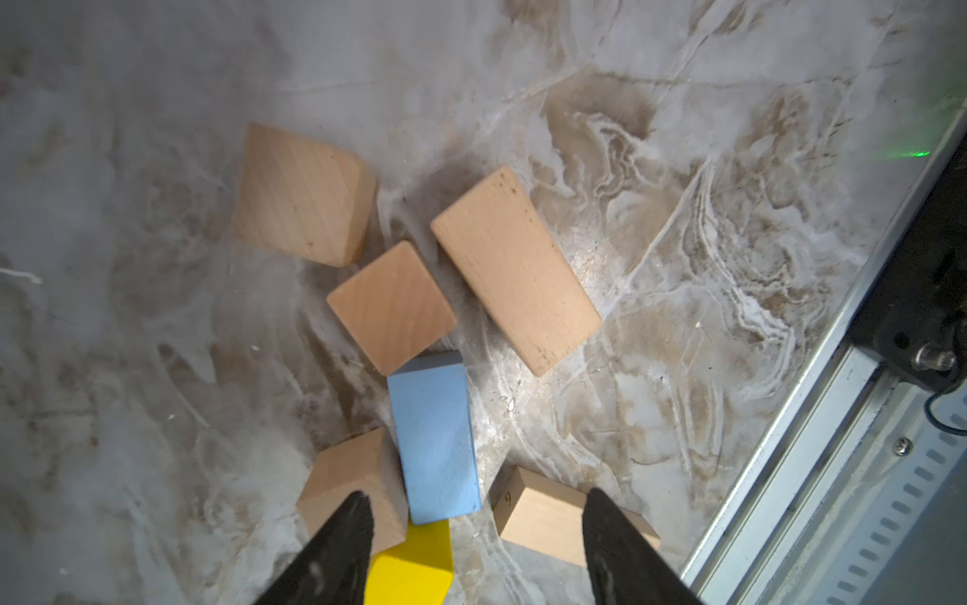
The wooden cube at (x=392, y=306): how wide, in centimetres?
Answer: I'd put it at 3.0 centimetres.
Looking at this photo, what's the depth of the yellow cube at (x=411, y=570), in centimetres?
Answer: It's about 12.1 centimetres away.
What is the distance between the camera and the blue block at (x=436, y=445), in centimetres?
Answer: I'd estimate 13.0 centimetres.
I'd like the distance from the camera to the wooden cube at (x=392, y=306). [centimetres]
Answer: It's roughly 10.3 centimetres from the lens.
